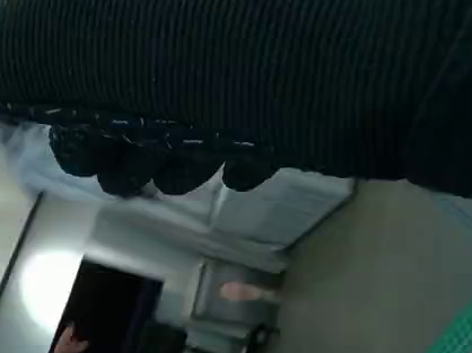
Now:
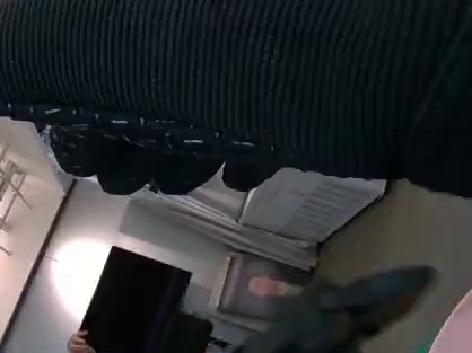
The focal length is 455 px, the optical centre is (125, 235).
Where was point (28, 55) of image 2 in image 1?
moved
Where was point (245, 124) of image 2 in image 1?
on the gripper
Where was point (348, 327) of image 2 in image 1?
moved
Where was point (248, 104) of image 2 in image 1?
on the gripper
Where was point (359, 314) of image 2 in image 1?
moved
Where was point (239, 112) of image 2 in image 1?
on the gripper
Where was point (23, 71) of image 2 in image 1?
moved
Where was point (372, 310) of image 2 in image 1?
moved
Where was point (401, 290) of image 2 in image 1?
moved
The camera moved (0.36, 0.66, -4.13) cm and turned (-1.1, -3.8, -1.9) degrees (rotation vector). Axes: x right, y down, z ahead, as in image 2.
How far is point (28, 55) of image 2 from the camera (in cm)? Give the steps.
In image 1: it moved, so can't triangulate
Depth by eye ~ 11.7 cm
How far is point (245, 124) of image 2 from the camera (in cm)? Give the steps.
In image 1: it moves with the camera, so can't triangulate
Depth by eye ~ 10.8 cm
